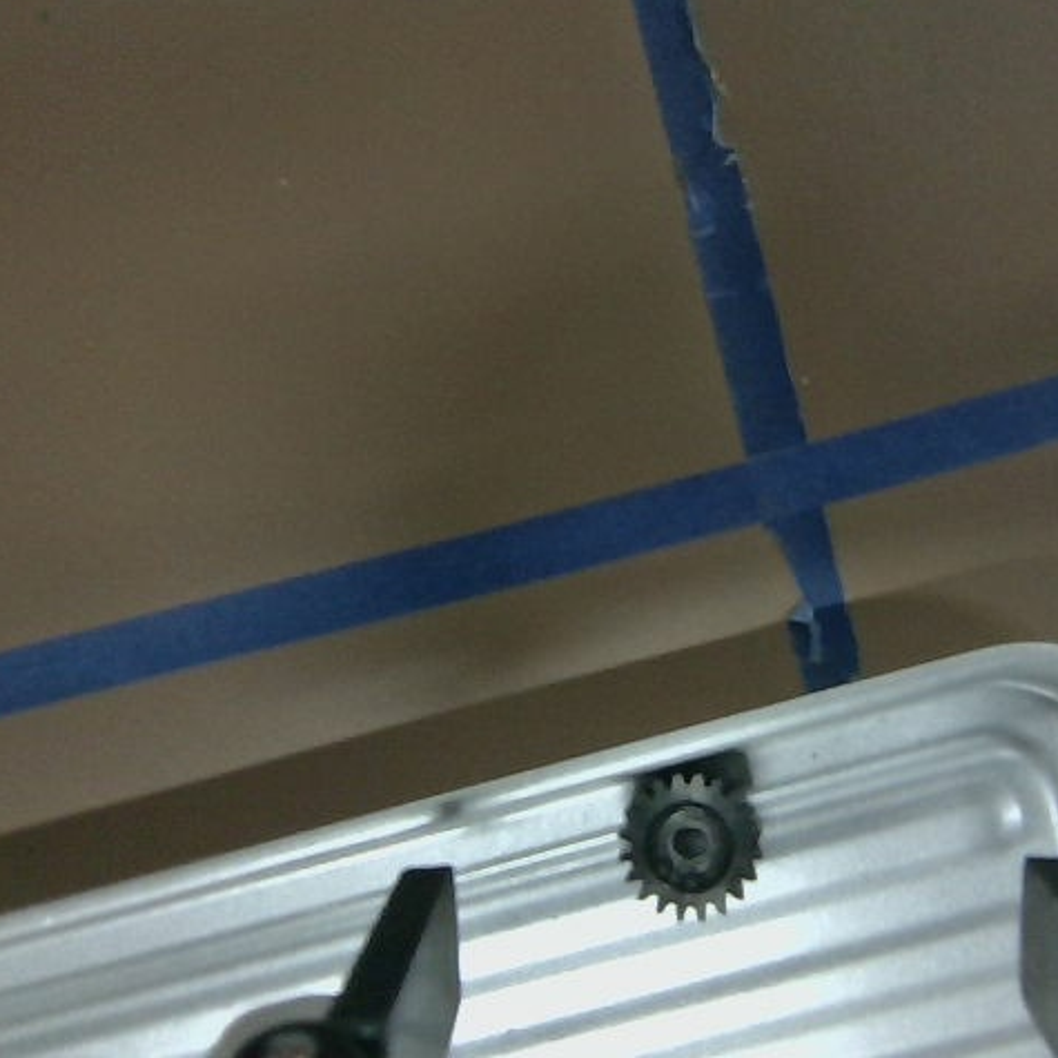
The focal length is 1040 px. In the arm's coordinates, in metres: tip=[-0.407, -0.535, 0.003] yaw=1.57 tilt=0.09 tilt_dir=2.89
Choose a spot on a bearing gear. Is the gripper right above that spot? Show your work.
Bearing gear: at (689, 834)
Where the gripper would land: (733, 896)
Offset right in the picture ≈ -0.007 m
Offset up in the picture ≈ 0.011 m
Picture right, in the arm's axes = (cos(yaw), sin(yaw)) = (cos(1.57), sin(1.57)) = (0.001, 1.000)
Picture up, in the arm's axes = (-sin(yaw), cos(yaw)) = (-1.000, 0.001)
Move = offset right × picture right + offset up × picture up = -0.007 × (0.001, 1.000) + 0.011 × (-1.000, 0.001) = (-0.011, -0.007) m
Target = tip + move = (-0.407, -0.535) + (-0.011, -0.007) = (-0.418, -0.542) m
Length of the move = √((-0.011)² + (-0.007)²) = 0.013 m
Lined up (within 0.02 m)? 0.013 < 0.02, so yes
